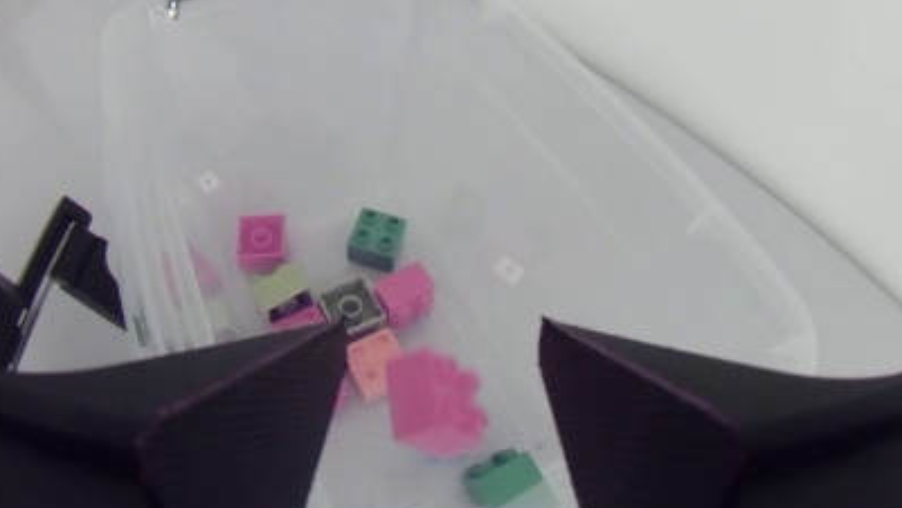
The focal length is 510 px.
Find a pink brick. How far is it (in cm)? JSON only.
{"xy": [408, 288], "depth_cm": 29.5}
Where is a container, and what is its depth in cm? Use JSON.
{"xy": [347, 88], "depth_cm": 30.8}
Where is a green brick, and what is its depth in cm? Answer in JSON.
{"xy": [502, 479], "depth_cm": 22.8}
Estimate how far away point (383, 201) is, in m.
0.372
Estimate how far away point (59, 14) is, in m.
0.485
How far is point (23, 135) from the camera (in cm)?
35.7
